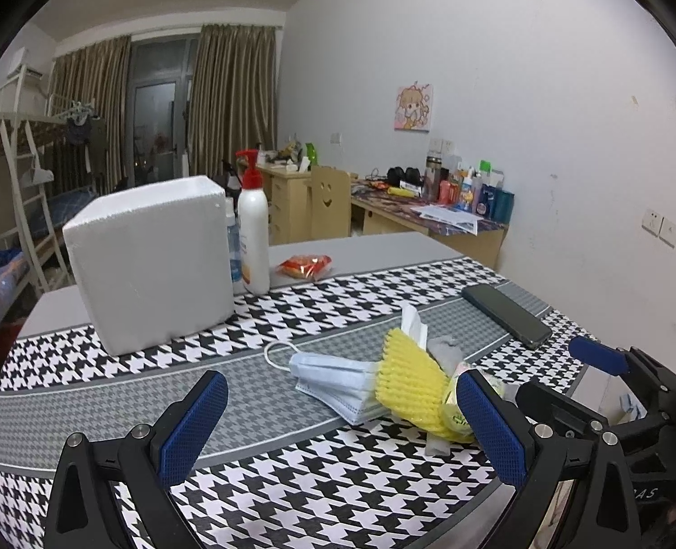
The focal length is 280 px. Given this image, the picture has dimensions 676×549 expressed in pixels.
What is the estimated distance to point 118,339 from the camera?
230 mm

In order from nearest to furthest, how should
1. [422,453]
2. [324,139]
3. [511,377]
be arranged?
[422,453] < [511,377] < [324,139]

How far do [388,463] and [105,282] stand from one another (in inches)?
12.02

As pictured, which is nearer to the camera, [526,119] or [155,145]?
[526,119]

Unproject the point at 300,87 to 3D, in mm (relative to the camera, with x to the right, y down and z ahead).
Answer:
(-426, -2115, 2578)

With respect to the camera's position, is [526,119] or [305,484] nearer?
[305,484]

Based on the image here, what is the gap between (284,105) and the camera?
3.046 metres

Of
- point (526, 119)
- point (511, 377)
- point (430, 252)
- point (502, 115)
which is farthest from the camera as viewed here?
point (502, 115)

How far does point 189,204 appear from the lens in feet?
0.751

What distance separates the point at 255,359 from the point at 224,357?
0.034 m

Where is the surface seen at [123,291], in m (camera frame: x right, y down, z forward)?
(-0.217, 0.013, 0.218)

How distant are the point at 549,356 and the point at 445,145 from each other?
1.300 meters

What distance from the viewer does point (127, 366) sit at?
228mm

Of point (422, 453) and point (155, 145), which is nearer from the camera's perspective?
point (422, 453)

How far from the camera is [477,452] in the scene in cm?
17.9

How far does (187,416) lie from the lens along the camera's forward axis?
0.071 metres

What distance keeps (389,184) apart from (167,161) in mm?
3163

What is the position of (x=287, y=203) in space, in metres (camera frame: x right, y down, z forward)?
(-0.345, -0.487, 1.843)

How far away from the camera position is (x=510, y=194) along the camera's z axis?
99.9 centimetres

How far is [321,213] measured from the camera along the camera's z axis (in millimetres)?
1334

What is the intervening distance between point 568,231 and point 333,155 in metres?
1.917

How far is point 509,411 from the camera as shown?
7.0 cm

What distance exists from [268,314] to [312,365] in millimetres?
143
